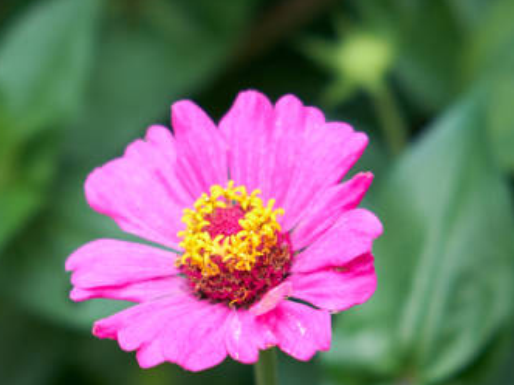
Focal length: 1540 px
Which is nearer to the camera, would you say: the broad green leaf located at (438, 258) or the orange center of flower located at (233, 246)? Answer in a sentence.
=> Weighing the broad green leaf located at (438, 258) against the orange center of flower located at (233, 246) for camera distance, the nearer is the orange center of flower.
Work out how far the pink zinnia flower located at (231, 234) is from the camera's viewpoint. Answer in a sentence.
=> The pink zinnia flower located at (231, 234) appears at a camera distance of 11.1in.
I'm checking: the point at (31, 275) further than 10in from the camera?
=> yes
I'm checking: the point at (183, 226) further than 20in from the camera?
=> no
Guess how far the point at (265, 226) is from the lens. Answer in a sentence.
=> The point at (265, 226) sits 11.0in from the camera.
If I'm looking through this camera, how far away is the point at (305, 206)? Answer in a sentence.
=> Along the camera's viewing axis, the point at (305, 206) is 11.0in out.
